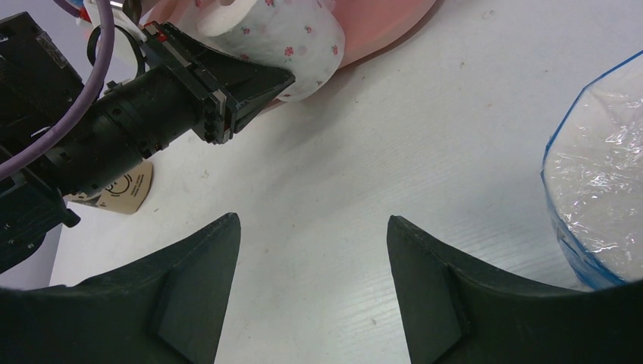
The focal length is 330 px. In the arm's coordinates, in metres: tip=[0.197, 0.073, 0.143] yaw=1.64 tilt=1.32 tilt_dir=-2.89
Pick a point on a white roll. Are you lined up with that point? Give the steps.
White roll: pixel (280, 33)
Spot straight below the gripper: (420, 263)
Gap right in the image ≈ -0.071 m
Gap up in the image ≈ 0.198 m
Image right, in the arm's axes = (cos(yaw), sin(yaw)) = (cos(1.64), sin(1.64)) = (-0.069, 0.998)
Image up, in the arm's axes = (-sin(yaw), cos(yaw)) = (-0.998, -0.069)
Move = gap right · image right + gap up · image up = -0.071 · (-0.069, 0.998) + 0.198 · (-0.998, -0.069) = (-0.193, -0.085) m
Goal = tip + move = (0.197, 0.073) + (-0.193, -0.085) = (0.004, -0.012) m
Distance to move = √((-0.193)² + (-0.085)²) = 0.211 m
Lined up (within 0.02 m)? 0.211 ≥ 0.02, so no
